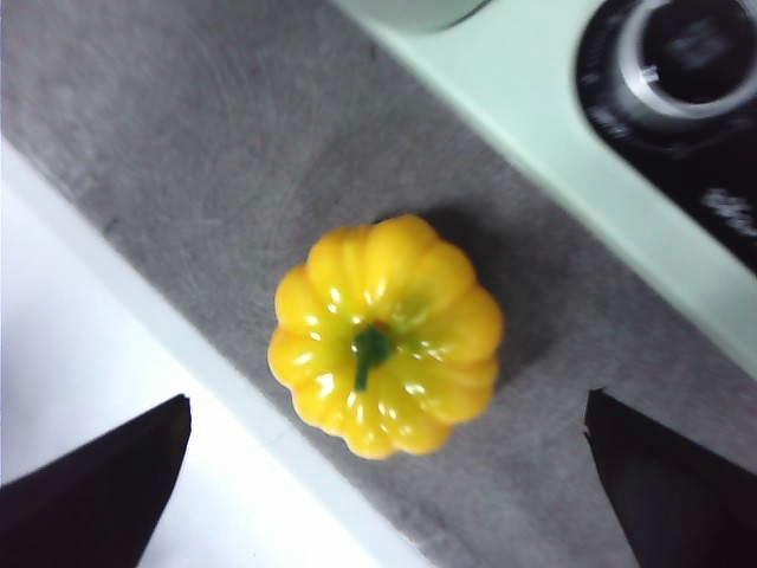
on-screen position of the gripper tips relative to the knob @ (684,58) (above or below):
below
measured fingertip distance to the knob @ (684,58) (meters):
0.105
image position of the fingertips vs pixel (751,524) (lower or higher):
higher
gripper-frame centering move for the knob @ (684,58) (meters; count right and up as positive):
[0.067, 0.076]
